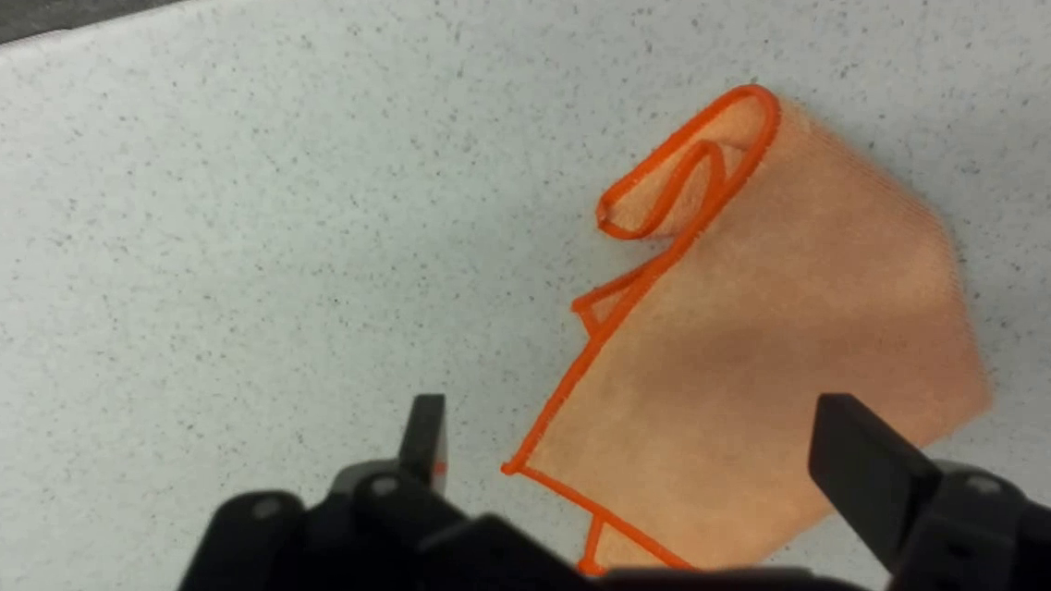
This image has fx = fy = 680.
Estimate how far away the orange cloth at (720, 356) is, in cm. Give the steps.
Actual span ~ 18.6 cm
Edge pixels: (553, 488), (918, 202)
Span in the image = sqrt((918 - 553)**2 + (488 - 202)**2) = 464 px
Distance from the camera = focal length * actual span / span in the image = 680 * 18.6 / 464 = 27.3 cm
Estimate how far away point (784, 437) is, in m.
0.29
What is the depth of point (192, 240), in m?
0.27
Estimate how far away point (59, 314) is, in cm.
28.8
